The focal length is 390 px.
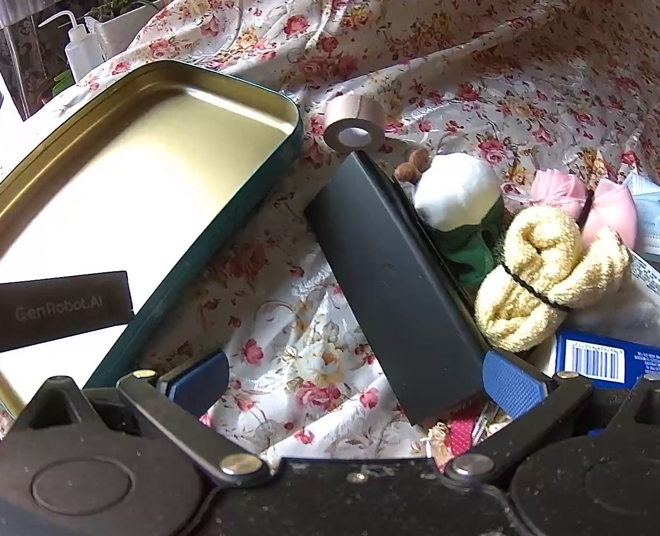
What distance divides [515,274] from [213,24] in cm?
39.4

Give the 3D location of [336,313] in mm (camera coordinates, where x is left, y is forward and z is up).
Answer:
(-4, 252, -29)

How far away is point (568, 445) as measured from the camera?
5.4cm

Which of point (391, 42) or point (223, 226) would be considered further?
point (391, 42)

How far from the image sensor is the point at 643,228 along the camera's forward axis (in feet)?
0.744

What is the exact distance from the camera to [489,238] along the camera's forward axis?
0.238 meters

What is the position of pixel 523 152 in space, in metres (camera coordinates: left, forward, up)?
(-0.165, 0.301, 0.100)

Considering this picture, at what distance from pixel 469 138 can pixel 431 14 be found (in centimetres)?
14.6

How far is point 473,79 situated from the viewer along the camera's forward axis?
0.343 meters

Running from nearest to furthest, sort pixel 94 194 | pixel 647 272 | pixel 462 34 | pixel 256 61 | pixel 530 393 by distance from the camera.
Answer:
1. pixel 530 393
2. pixel 647 272
3. pixel 94 194
4. pixel 256 61
5. pixel 462 34

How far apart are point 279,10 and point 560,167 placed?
0.307 metres

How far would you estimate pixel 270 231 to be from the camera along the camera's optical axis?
10.61 inches

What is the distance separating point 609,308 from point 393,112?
23.5 cm

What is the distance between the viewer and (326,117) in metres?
0.283

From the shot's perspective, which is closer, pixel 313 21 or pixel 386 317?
pixel 386 317

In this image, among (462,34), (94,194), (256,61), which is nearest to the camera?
(94,194)

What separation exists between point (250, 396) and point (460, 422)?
121 mm

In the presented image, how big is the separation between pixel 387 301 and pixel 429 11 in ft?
0.977

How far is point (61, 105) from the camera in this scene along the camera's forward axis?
13.60 inches

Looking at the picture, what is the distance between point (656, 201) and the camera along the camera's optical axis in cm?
22.7

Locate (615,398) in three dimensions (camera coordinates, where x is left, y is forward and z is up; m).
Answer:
(-0.065, 0.070, -0.031)

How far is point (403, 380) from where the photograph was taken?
0.722 feet

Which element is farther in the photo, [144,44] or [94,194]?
[144,44]
